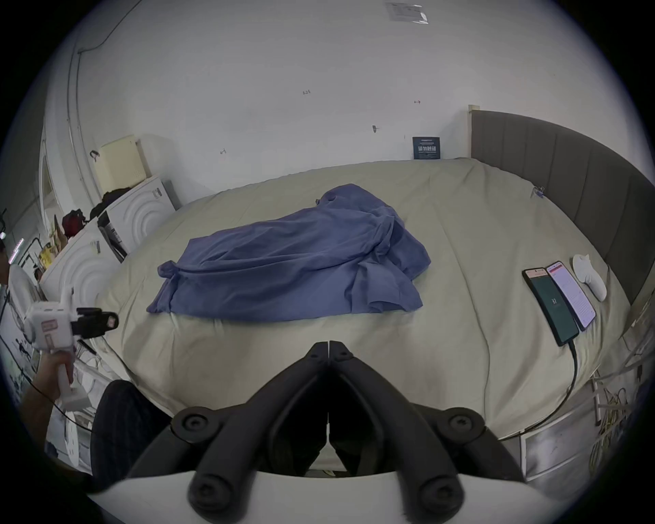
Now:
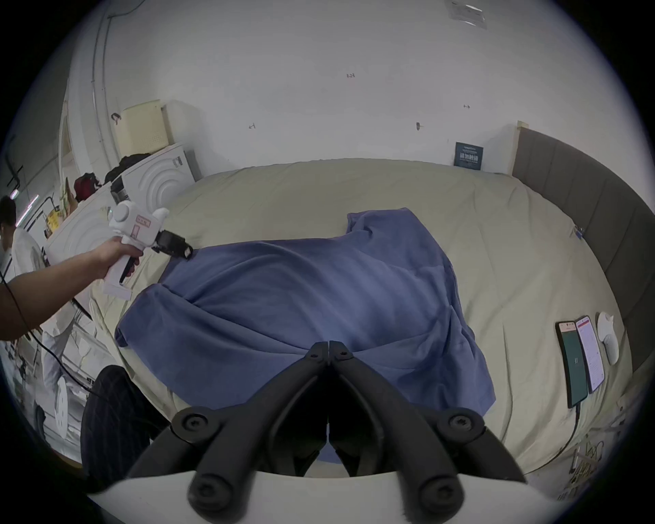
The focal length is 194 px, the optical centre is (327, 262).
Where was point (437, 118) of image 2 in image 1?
[391, 118]
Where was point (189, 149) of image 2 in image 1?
[166, 180]
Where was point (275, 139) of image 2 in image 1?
[245, 160]
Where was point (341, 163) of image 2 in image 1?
[308, 174]
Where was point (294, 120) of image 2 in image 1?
[261, 141]
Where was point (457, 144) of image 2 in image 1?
[414, 139]
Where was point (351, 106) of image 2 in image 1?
[311, 120]
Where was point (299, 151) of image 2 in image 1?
[269, 169]
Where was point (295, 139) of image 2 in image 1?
[264, 158]
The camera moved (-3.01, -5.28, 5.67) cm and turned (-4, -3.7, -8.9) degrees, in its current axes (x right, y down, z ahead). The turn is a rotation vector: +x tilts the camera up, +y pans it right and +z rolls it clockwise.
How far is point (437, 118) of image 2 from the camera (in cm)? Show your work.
In image 1: (391, 118)
Lens distortion: too large to triangulate
Estimated depth ≈ 72.2 cm
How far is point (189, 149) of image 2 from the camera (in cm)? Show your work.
In image 1: (166, 180)
Lens distortion: too large to triangulate
Estimated depth ≈ 116.3 cm
